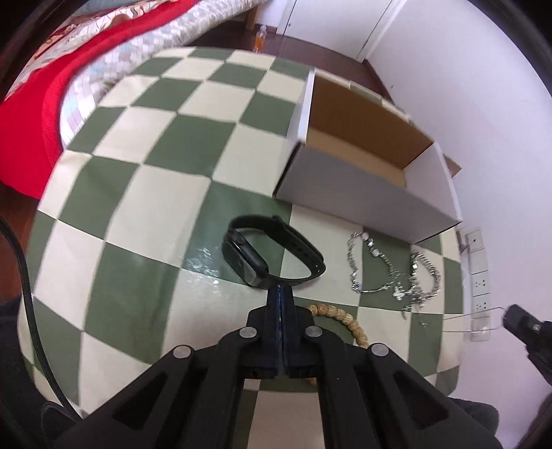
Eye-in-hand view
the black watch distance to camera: 137 mm
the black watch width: 72 mm
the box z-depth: 145 mm
